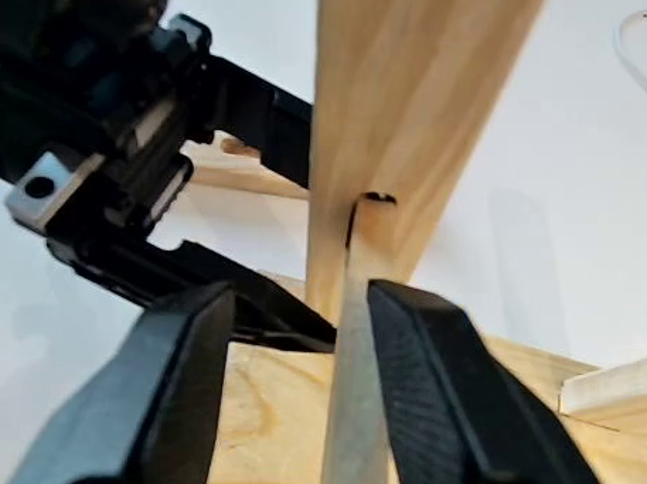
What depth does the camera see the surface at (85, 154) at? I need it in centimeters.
Approximately 11.3 cm
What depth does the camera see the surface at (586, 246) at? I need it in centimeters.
Approximately 30.9 cm
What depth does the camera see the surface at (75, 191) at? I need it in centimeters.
Approximately 11.1 cm
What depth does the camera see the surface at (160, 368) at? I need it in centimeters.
Approximately 6.2 cm
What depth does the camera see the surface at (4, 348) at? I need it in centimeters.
Approximately 19.7 cm
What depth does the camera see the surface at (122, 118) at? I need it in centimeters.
Approximately 11.5 cm
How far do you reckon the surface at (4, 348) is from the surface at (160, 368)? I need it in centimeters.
Approximately 19.3 cm
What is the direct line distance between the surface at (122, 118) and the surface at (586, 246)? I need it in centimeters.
Approximately 30.5 cm
